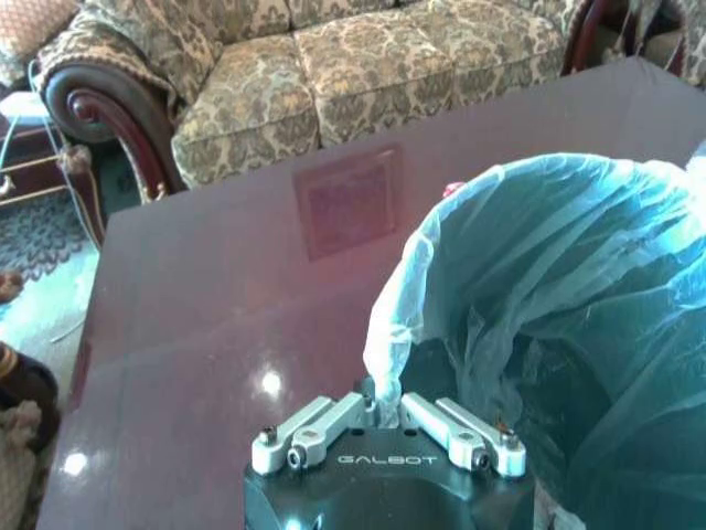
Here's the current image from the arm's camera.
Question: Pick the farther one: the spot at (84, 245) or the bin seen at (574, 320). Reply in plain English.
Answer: The more distant is the spot at (84, 245).

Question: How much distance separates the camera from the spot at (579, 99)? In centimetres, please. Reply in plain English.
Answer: 107.7 centimeters or so.

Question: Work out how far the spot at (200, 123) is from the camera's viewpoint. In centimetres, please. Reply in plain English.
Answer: The depth is 128.8 centimeters.

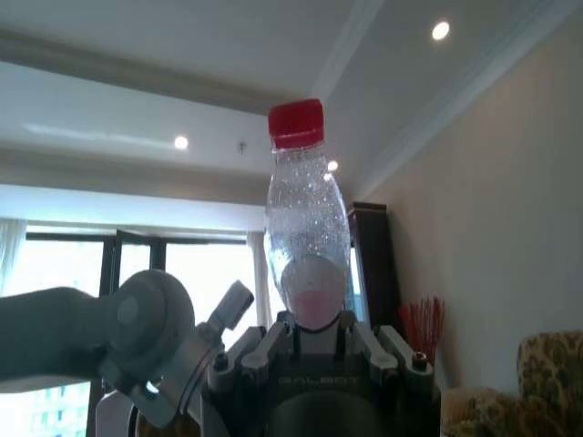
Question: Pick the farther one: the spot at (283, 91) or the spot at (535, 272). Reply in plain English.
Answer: The more distant is the spot at (283, 91).

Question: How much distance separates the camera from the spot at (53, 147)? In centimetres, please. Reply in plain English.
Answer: 264.0 centimeters or so.

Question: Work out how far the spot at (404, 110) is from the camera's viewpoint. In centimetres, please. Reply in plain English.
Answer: The depth is 270.9 centimeters.

